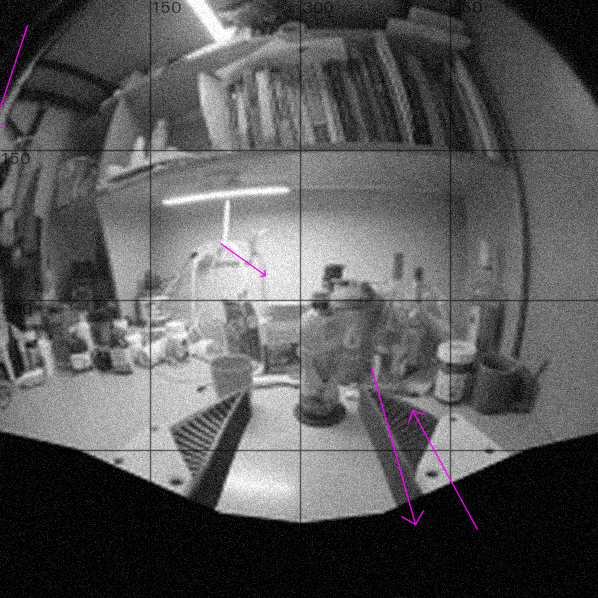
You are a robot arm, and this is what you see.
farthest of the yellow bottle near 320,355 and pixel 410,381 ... pixel 410,381
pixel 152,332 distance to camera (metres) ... 0.658
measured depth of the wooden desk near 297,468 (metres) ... 0.279
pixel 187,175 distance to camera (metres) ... 0.459
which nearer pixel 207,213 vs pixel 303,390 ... pixel 303,390
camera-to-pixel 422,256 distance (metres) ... 0.707
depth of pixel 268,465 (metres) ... 0.283
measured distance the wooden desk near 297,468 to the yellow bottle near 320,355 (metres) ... 0.169
